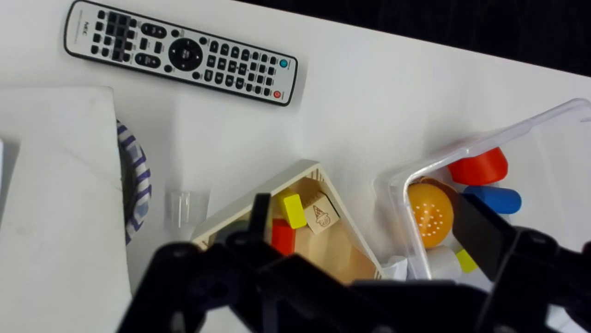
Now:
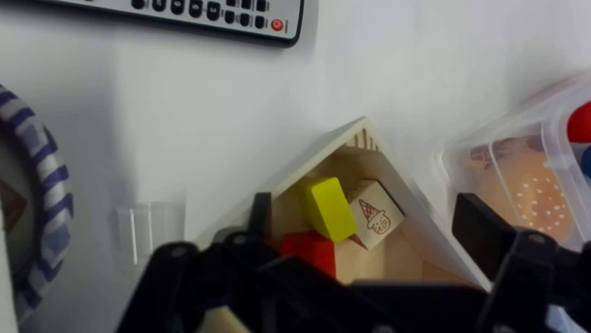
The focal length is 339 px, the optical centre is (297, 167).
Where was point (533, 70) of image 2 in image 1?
[444, 131]
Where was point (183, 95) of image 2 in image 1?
[214, 128]
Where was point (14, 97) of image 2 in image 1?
[126, 129]
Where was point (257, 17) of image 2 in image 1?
[266, 89]
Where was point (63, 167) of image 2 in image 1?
[148, 170]
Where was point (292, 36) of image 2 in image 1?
[286, 101]
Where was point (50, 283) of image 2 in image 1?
[136, 232]
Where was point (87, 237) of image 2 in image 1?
[150, 208]
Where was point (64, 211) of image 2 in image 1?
[147, 194]
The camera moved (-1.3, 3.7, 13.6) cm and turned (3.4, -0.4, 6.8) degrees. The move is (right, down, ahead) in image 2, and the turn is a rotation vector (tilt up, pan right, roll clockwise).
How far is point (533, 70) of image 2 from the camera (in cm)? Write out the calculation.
In image 1: (444, 131)
Lens distortion: small
With the camera's turn undone = (444, 131) rotated by (-3.4, 0.4, -6.8) degrees = (442, 134)
Disparity in x = 442 - 533 = -91 px
Pixels from centre = 442 - 297 = 145 px
Depth = (focal length × move right - pixels from centre × move ahead) / disparity = (339 × (-1.3) - 145 × 13.6) / (-91) = (-440.7 - 1972) / (-91) = -2412.7 / (-91) = 26.5 cm
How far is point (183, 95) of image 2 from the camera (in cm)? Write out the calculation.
In image 1: (214, 128)
Lens distortion: small
With the camera's turn undone = (214, 128) rotated by (-3.4, 0.4, -6.8) degrees = (214, 158)
Disparity in y = 158 - 95 = 63 px
Pixels from centre = 158 - 167 = -9 px
Depth = (focal length × move down - pixels from centre × move ahead) / disparity = (339 × 3.7 - (-9) × 13.6) / 63 = (1254.3 - (-122.4)) / 63 = 1376.7 / 63 = 21.9 cm
